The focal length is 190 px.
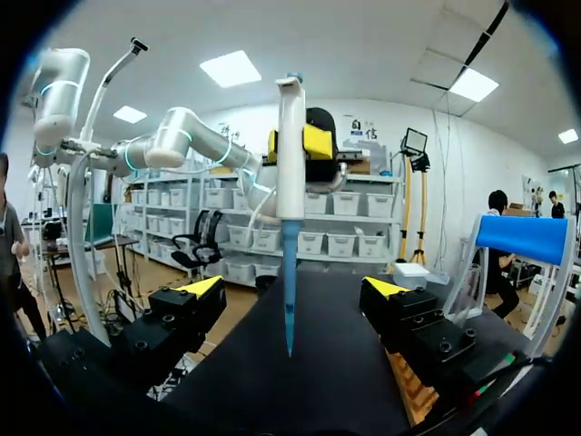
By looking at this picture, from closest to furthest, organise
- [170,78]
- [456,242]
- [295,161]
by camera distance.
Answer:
[295,161], [170,78], [456,242]

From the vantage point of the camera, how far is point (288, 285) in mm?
159

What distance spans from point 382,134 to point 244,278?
2532 millimetres

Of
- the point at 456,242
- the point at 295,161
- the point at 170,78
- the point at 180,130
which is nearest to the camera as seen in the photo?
the point at 295,161

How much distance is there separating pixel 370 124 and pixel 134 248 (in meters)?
4.55

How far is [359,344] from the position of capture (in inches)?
11.68

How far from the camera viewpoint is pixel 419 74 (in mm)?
1437

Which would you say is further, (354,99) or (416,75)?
(354,99)

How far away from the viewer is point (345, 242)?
1.82m

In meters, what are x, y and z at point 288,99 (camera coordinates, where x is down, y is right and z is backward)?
(-0.100, -0.005, -0.149)

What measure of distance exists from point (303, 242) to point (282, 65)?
2.04 metres

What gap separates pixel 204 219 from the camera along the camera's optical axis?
2005mm

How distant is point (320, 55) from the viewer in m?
1.54

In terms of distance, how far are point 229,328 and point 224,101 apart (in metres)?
3.05

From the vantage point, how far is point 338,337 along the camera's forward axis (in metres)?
0.33

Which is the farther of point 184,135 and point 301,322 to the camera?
point 184,135

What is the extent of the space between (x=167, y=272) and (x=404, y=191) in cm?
316.7

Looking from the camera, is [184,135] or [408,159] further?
[408,159]

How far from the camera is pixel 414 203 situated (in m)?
2.13

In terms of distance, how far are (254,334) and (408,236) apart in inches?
93.62

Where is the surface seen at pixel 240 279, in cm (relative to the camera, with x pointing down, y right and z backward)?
(78.3, -63.1, -208.3)

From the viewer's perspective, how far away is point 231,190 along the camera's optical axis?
2.20m

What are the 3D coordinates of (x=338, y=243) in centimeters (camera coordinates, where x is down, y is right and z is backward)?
(31.2, 43.3, -183.9)
